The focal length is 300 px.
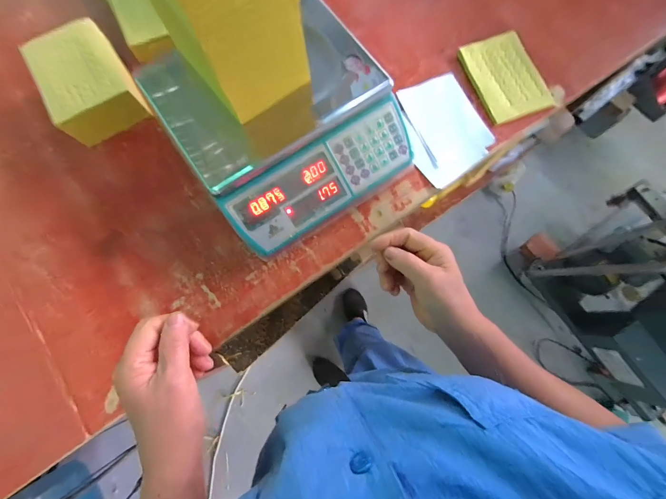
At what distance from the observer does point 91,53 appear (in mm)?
455

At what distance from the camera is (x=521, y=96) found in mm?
514

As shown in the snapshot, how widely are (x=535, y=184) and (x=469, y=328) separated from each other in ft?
4.986

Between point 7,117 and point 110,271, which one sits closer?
point 110,271

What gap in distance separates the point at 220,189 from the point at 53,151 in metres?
0.367

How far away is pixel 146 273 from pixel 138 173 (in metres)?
0.170

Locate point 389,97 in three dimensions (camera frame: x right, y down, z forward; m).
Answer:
(0.081, -0.219, 0.426)

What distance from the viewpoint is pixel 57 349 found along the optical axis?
42.6 centimetres

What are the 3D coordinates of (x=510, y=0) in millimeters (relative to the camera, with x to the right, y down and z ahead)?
(327, -461, 546)

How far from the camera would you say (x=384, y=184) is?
1.535 ft

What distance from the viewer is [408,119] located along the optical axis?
19.96 inches

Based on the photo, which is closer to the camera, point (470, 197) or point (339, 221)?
point (339, 221)

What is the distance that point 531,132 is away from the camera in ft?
2.878

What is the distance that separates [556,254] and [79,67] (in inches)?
62.81

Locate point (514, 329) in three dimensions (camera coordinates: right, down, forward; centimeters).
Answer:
(86.3, 37.8, 140.1)

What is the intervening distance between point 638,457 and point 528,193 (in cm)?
160.5

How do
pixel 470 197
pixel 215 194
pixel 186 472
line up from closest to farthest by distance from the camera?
pixel 186 472 < pixel 215 194 < pixel 470 197

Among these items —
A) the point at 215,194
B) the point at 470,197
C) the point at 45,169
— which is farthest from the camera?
the point at 470,197

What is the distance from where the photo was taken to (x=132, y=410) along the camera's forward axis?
0.239 meters

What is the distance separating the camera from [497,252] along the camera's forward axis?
1.416m

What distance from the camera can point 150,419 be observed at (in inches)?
9.45

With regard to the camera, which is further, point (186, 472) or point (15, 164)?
point (15, 164)

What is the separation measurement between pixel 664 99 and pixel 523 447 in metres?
1.817
